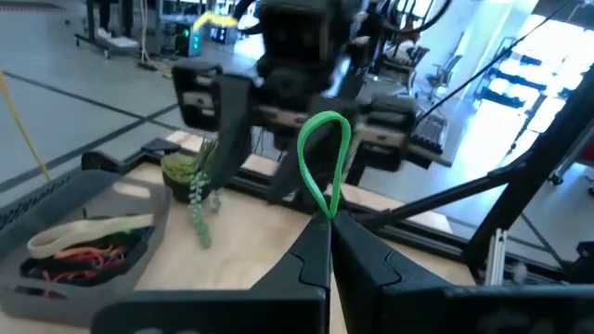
Would the surface at column 344, row 222 be more than 20 centimeters from the camera in this shot?
[1] Yes
[2] No
Answer:
2
Let me know the depth of the bin at column 64, row 255.
[1] 36.6 centimeters
[2] 16.9 centimeters
Answer:
1
dist the surface at column 240, row 263 to the bin at column 64, row 255?
[1] 43.5 centimeters
[2] 83.0 centimeters
[3] 22.8 centimeters
Answer:
3
200 centimeters — is the surface at column 573, row 199 closer than that to the camera?
[1] No
[2] Yes
Answer:
1
Estimate the camera's range to the surface at column 16, row 129.
[1] 854.3 centimeters
[2] 1764.0 centimeters
[3] 200.4 centimeters
[4] 413.8 centimeters
Answer:
3
From the camera's viewpoint, is the surface at column 18, row 292 closer in than the surface at column 78, row 233?
[1] No
[2] Yes
Answer:
2
How far is the surface at column 18, row 292 to the surface at column 344, row 222?
[1] 37.8 centimeters
[2] 21.0 centimeters
Answer:
1
